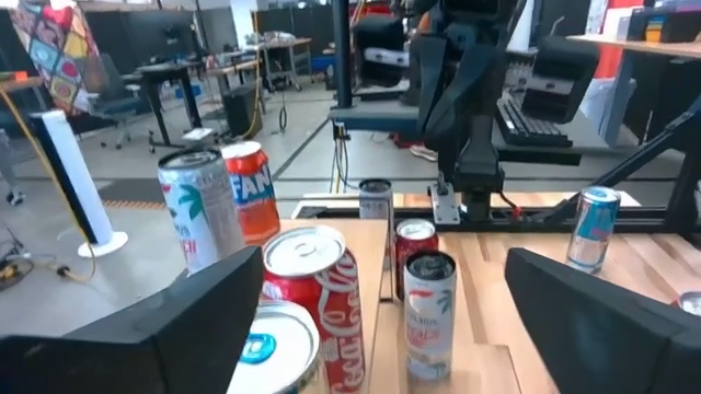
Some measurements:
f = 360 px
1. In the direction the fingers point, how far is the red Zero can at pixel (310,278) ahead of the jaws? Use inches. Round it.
3 inches
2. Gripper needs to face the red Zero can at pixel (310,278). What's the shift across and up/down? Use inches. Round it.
1 inch to the left; 2 inches down
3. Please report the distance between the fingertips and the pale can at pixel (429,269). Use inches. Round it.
11 inches
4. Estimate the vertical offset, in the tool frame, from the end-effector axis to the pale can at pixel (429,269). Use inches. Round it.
6 inches down
